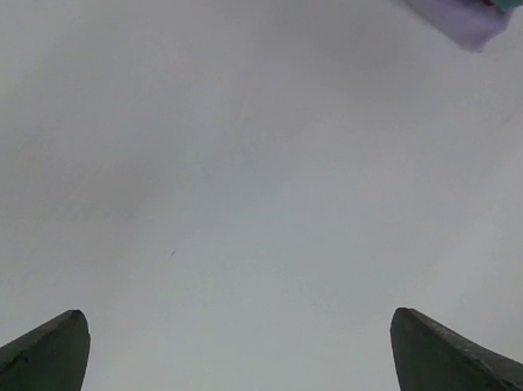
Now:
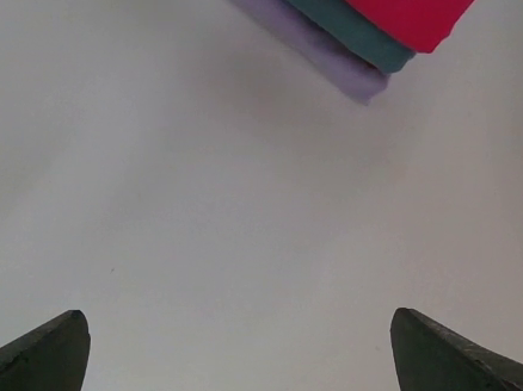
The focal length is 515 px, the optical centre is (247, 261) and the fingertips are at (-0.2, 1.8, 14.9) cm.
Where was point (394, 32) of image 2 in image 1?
out of view
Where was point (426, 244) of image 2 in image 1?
out of view
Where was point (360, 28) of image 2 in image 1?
out of view
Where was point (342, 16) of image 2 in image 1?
out of view
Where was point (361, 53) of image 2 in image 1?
out of view
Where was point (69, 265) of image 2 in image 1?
[128, 252]
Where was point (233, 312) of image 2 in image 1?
[310, 302]
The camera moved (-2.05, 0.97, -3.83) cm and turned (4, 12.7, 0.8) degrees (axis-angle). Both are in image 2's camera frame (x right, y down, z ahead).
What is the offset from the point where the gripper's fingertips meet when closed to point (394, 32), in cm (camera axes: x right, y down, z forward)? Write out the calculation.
Same point in image 1: out of view, so can't triangulate
Depth ≈ 30.4 cm
Right of the camera = (x − centre x) × depth / focal length = (394 − 247) × 30.4 / 515 = 8.7 cm
Down from the camera = (y − centre y) × depth / focal length = (32 − 261) × 30.4 / 515 = -13.5 cm
From the fingertips = (right, down, depth) − fingertips = (8.7, -13.5, 30.4) − (-0.2, 1.8, 14.9) = (8.9, -15.3, 15.5) cm
Would closing now pinch that exact spot? no
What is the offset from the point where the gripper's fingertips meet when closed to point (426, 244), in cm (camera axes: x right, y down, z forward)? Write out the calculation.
Same point in image 1: out of view, so can't triangulate
Depth ≈ 37.3 cm
Right of the camera = (x − centre x) × depth / focal length = (426 − 247) × 37.3 / 515 = 13.0 cm
Down from the camera = (y − centre y) × depth / focal length = (244 − 261) × 37.3 / 515 = -1.2 cm
From the fingertips = (right, down, depth) − fingertips = (13.0, -1.2, 37.3) − (-0.2, 1.8, 14.9) = (13.2, -3.0, 22.4) cm
Would closing now pinch that exact spot? no
